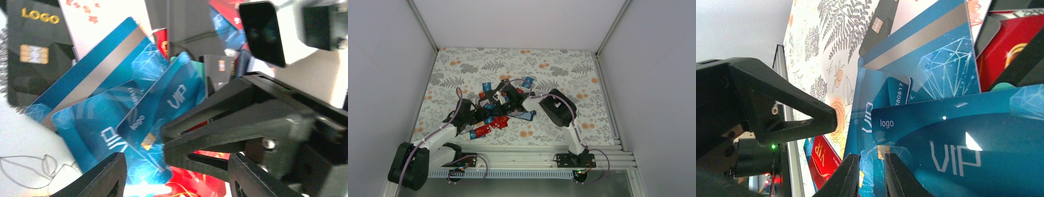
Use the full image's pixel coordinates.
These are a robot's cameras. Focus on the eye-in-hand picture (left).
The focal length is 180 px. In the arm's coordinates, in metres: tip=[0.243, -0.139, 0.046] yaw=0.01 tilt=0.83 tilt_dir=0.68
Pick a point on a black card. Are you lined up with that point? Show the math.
Black card: at (33, 41)
Going straight down, the gripper lands at: (141, 149)
Gap right in the image ≈ -0.062 m
Gap up in the image ≈ 0.065 m
Image right, in the arm's axes = (cos(yaw), sin(yaw)) = (cos(0.01), sin(0.01)) = (1.000, 0.010)
Image up, in the arm's axes = (-sin(yaw), cos(yaw)) = (-0.010, 1.000)
Move = gap right × image right + gap up × image up = -0.062 × (1.000, 0.010) + 0.065 × (-0.010, 1.000) = (-0.063, 0.064) m
Target = tip + move = (0.243, -0.139) + (-0.063, 0.064) = (0.180, -0.075) m
Distance to move = √((-0.063)² + 0.064²) = 0.090 m
Lined up (within 0.02 m)? 0.090 ≥ 0.02, so no
